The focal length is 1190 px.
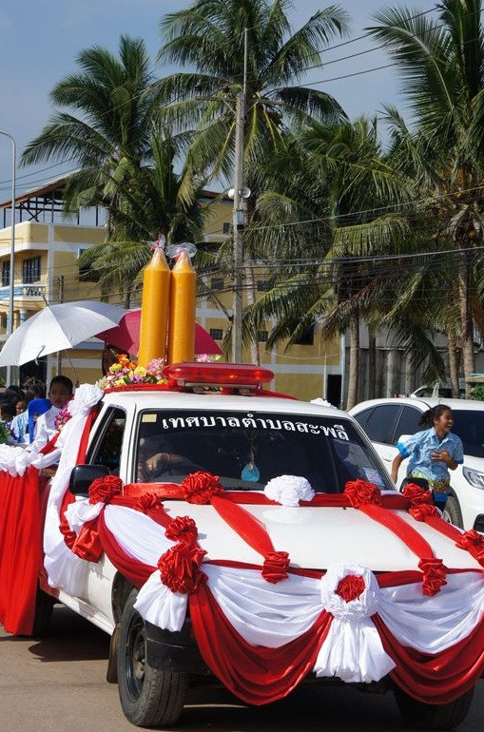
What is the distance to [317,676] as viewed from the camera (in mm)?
5955

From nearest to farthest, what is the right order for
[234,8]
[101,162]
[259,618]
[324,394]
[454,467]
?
1. [259,618]
2. [454,467]
3. [234,8]
4. [101,162]
5. [324,394]

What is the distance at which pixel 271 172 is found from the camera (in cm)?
3259

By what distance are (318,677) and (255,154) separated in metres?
29.9

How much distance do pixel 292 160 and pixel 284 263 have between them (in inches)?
112

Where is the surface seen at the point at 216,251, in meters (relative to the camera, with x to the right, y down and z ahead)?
(-0.87, -3.86, 40.24)

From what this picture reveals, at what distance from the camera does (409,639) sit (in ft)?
19.8

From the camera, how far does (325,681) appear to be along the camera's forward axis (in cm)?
605

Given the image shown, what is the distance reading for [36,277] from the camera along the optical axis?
191ft

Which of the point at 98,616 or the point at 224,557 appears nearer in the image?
the point at 224,557

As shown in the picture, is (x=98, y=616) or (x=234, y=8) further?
(x=234, y=8)

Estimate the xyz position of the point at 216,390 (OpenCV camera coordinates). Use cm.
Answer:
(-19, 18, 869)

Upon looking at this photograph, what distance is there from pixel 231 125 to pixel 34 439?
2697 cm

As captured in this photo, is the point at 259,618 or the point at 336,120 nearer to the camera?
the point at 259,618

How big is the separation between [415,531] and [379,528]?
194mm

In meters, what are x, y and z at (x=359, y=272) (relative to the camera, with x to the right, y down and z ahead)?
(3.09, -2.45, 31.30)

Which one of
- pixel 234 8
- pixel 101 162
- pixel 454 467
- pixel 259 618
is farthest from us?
pixel 101 162

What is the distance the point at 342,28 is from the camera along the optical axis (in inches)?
1408

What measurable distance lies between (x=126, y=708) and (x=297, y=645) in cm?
113

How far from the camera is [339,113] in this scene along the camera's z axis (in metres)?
36.5

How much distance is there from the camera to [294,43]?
35.4 metres

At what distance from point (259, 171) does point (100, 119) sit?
10.1 m

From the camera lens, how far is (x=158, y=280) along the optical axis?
9716 millimetres
